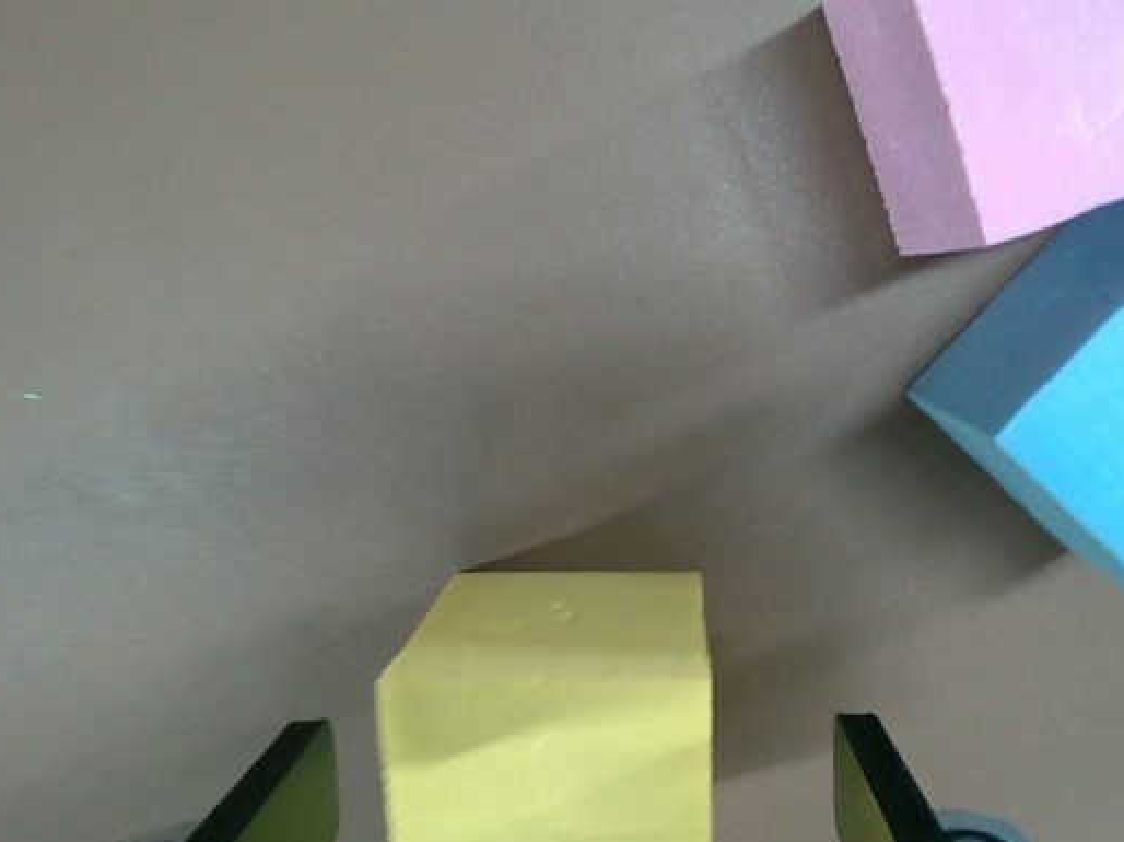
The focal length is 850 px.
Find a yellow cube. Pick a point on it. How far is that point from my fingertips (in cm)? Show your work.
Where the fingertips would meet: pixel (585, 731), depth ≈ 16.4 cm
Yellow cube: pixel (545, 698), depth ≈ 15.2 cm
Forward = object depth − fingertip depth = 15.2 − 16.4 = -1.2 cm
Right of the fingertips ≈ -0.7 cm
Down from the fingertips ≈ -1.0 cm
Distance = √(forward² + right² + down²) = √((-1.2)² + (-0.7)² + (-1.0)²) = 1.7 cm
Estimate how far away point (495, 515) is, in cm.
21.1
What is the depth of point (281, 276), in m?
0.20
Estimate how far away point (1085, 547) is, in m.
0.17
